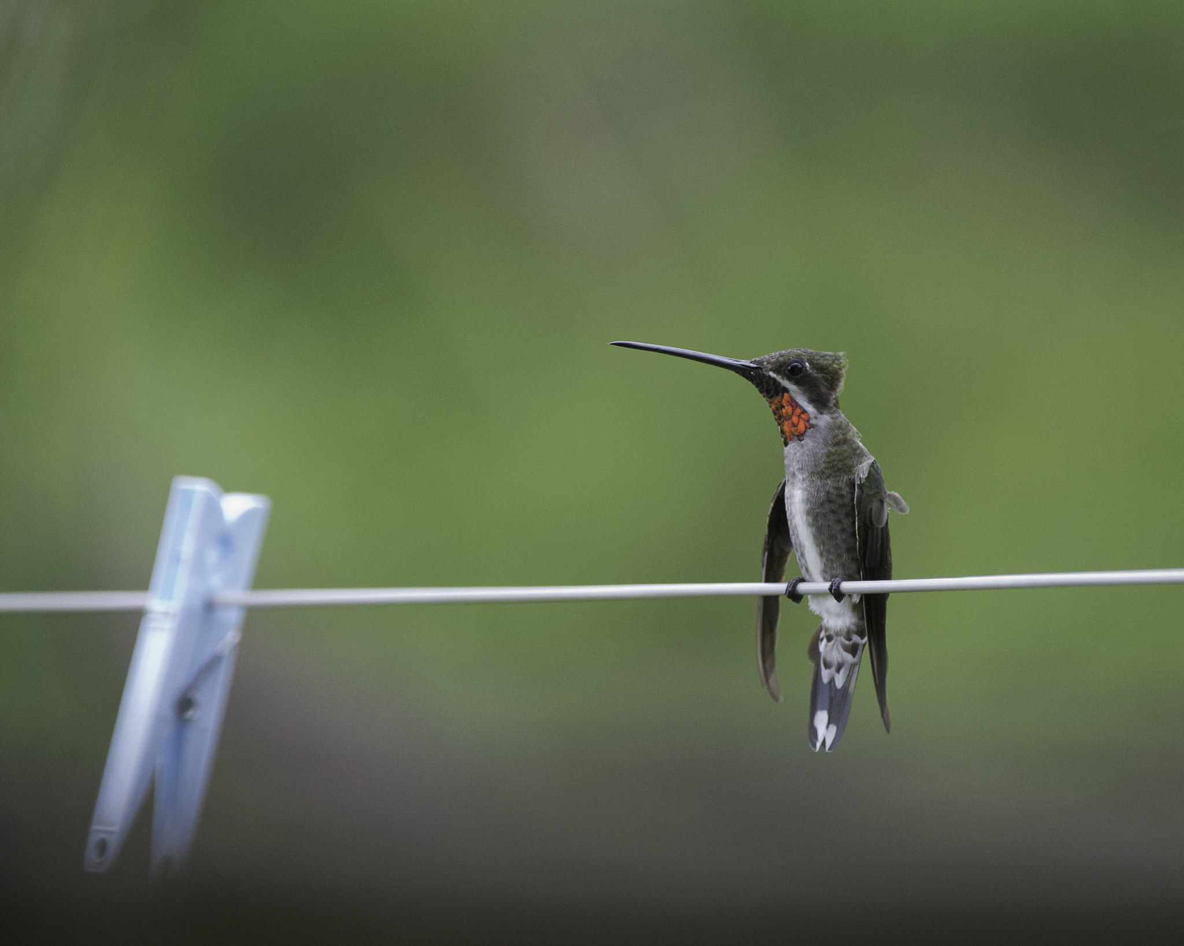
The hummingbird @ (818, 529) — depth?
It's about 28.2 centimeters away.
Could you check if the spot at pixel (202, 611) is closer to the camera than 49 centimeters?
Yes.
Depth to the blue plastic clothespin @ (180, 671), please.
Somewhere near 25.7 centimeters.
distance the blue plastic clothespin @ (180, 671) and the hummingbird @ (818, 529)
13.7 centimeters or so.
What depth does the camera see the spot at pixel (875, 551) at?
About 27.6 centimeters from the camera.
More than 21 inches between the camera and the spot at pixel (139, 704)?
No.
